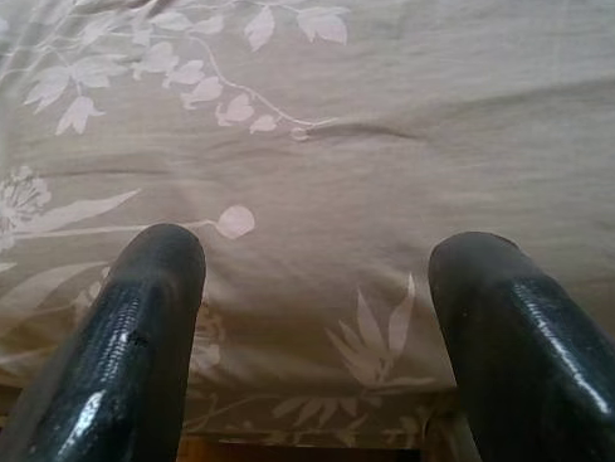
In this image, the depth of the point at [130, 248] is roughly 0.09 m.
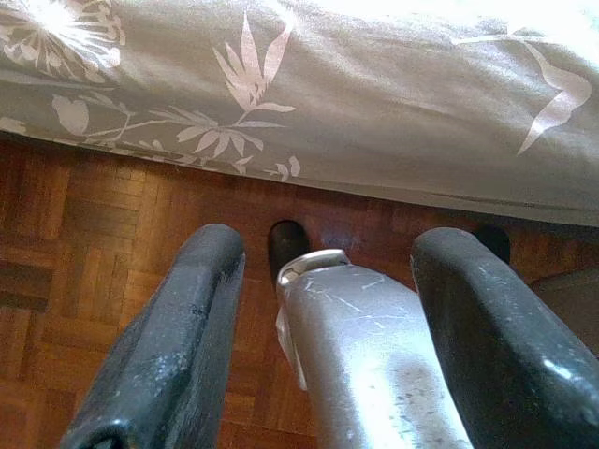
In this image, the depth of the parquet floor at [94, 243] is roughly 0.66 m.
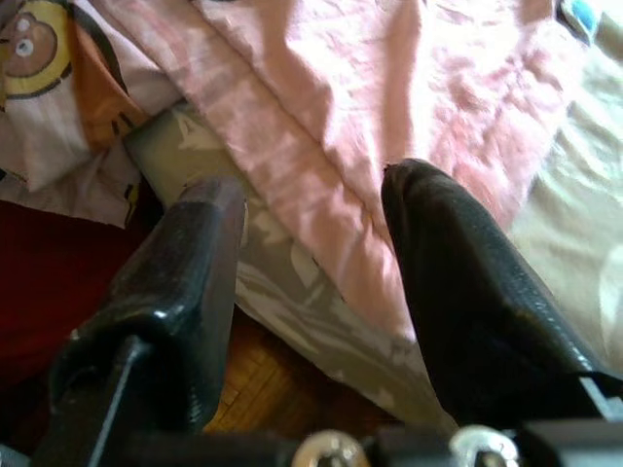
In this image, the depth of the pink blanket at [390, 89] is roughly 0.29 m.
